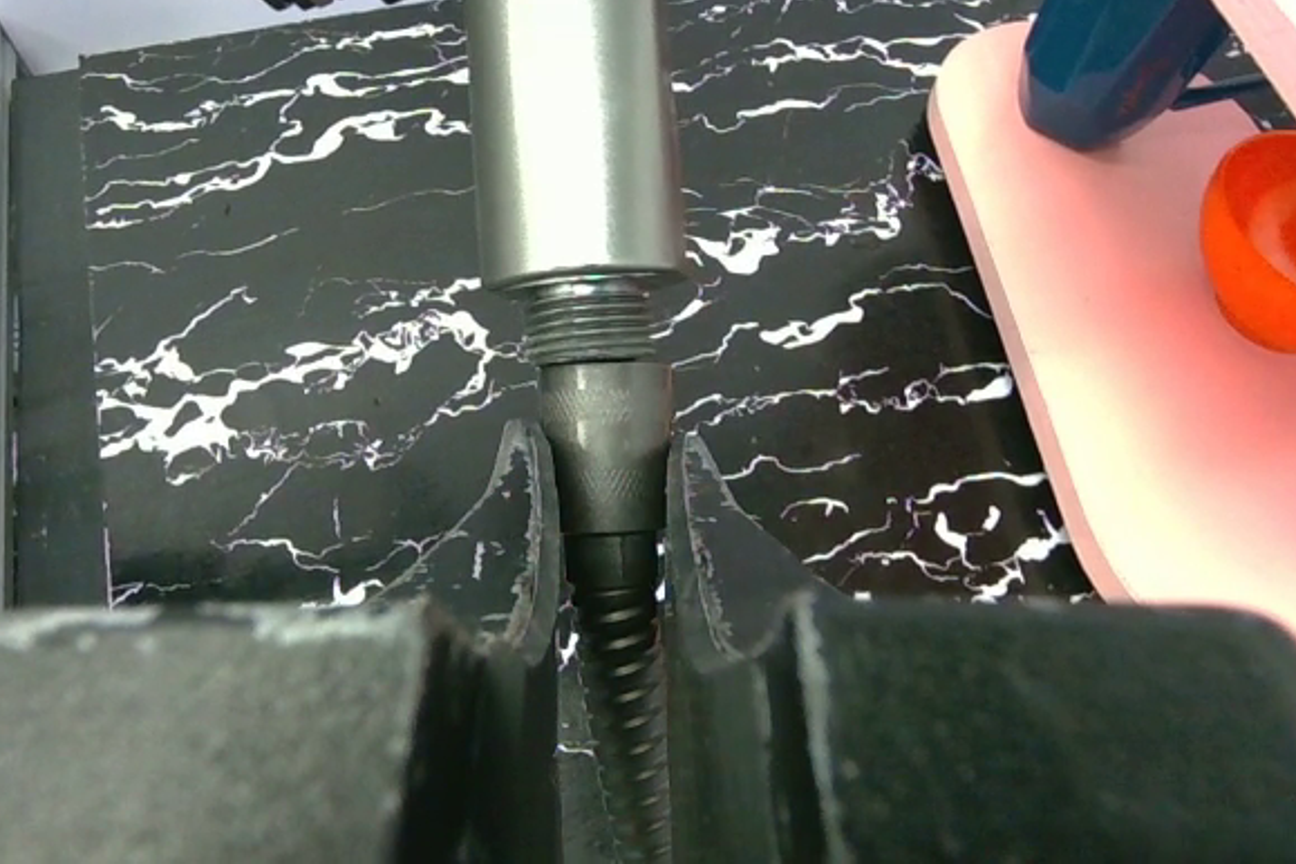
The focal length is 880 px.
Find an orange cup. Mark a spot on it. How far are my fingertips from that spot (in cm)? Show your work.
Where the fingertips would meet: pixel (625, 451), depth ≈ 14.9 cm
Orange cup: pixel (1270, 224), depth ≈ 37.6 cm
Forward = object depth - fingertip depth = 37.6 - 14.9 = 22.7 cm
Right of the fingertips ≈ 27.7 cm
Down from the fingertips ≈ -6.8 cm
Distance = √(forward² + right² + down²) = √(22.7² + 27.7² + (-6.8)²) = 36.5 cm
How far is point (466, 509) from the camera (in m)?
0.34
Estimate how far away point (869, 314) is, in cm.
41.0
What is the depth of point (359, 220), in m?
0.42
